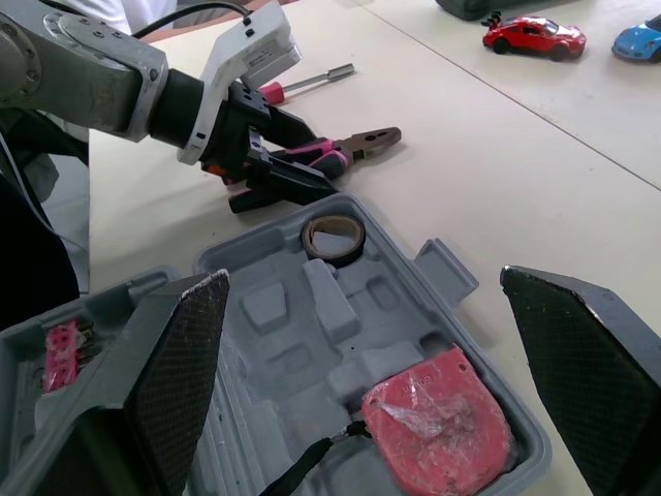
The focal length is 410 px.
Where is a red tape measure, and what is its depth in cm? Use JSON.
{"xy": [438, 412], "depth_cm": 18.0}
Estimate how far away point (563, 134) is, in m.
0.32
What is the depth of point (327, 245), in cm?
27.1
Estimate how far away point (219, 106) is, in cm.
25.8
